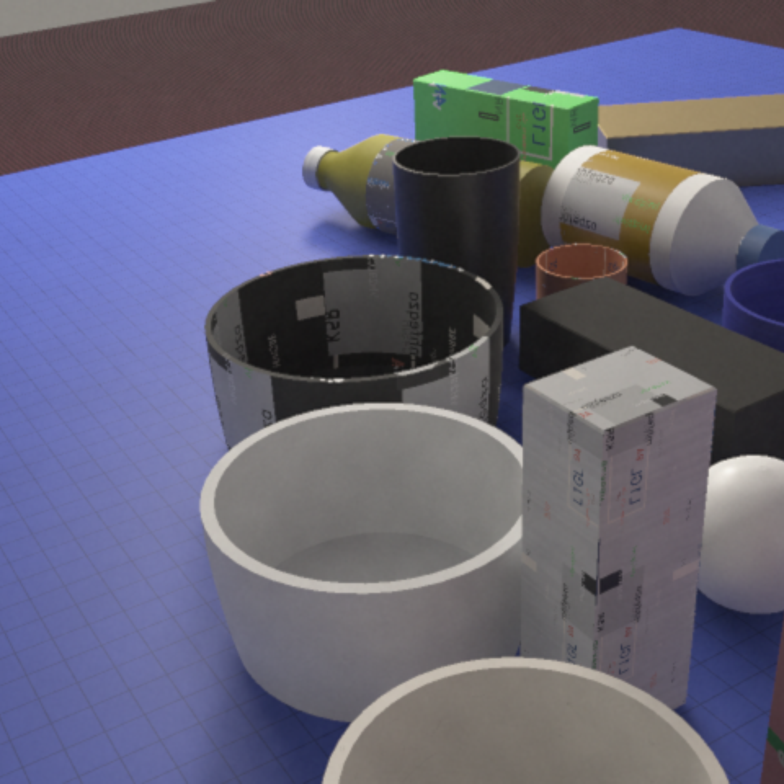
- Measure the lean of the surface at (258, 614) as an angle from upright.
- 4 deg
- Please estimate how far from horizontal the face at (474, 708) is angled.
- 87 deg
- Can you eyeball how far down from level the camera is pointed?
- 29 deg
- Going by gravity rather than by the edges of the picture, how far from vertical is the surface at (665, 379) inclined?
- 90 deg
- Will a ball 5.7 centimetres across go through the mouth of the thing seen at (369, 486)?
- yep
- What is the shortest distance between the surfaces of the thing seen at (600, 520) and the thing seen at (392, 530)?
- 0.4 centimetres
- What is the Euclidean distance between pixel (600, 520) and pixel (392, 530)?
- 16.1 centimetres
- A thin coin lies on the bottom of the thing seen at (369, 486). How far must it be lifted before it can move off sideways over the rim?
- 5.5 centimetres
